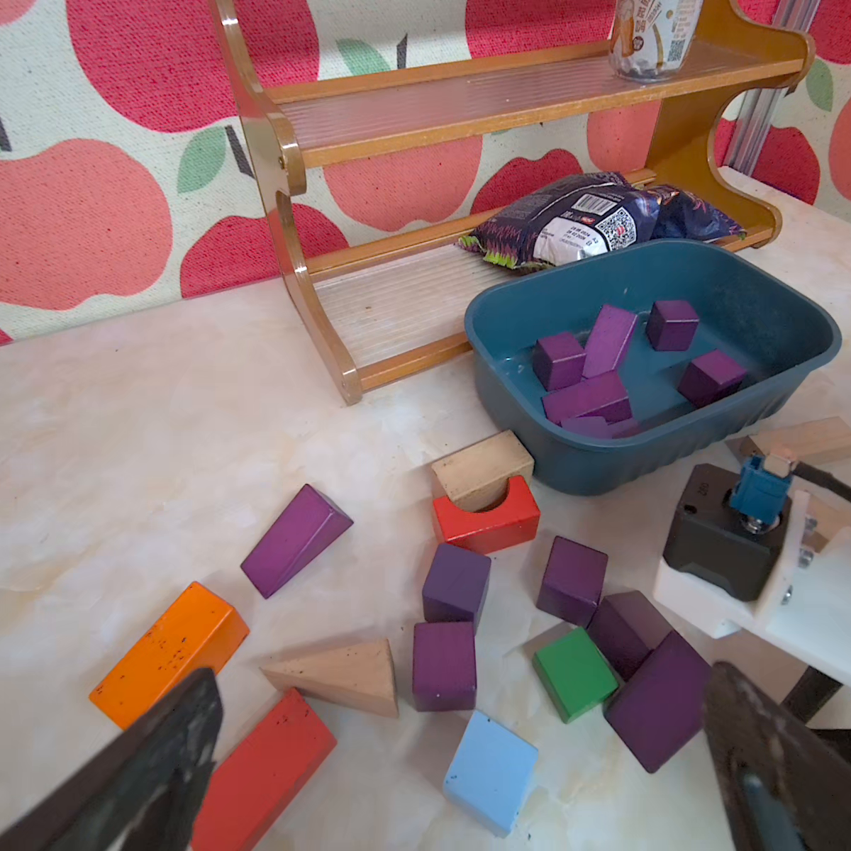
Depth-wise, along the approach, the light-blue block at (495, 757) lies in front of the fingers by 5.2 cm.
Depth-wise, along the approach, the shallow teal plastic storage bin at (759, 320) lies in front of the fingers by 30.1 cm.
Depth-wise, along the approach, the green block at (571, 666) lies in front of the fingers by 9.3 cm.
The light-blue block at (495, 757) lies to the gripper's right.
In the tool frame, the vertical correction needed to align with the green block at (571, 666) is 11.9 cm down.
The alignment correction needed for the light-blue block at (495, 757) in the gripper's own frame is 1.6 cm to the right and 11.7 cm down.
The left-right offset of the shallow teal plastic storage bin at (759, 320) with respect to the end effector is 23.8 cm to the right.
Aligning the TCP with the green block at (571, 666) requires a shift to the right.
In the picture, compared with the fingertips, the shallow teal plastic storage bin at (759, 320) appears higher.
